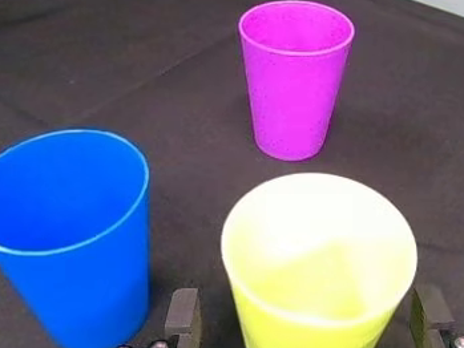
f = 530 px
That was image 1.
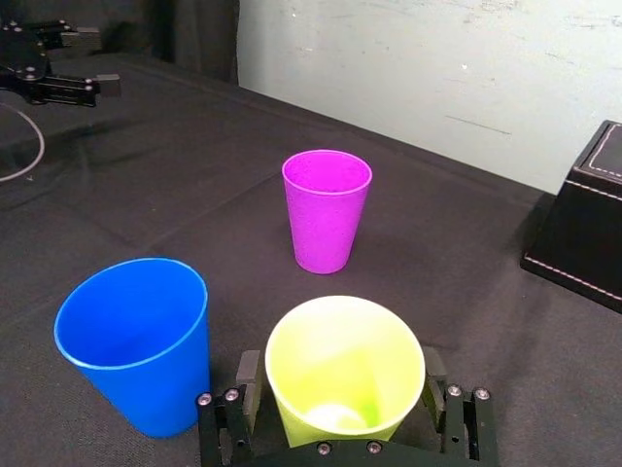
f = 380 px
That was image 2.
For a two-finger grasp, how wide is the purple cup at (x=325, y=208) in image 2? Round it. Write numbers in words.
five centimetres
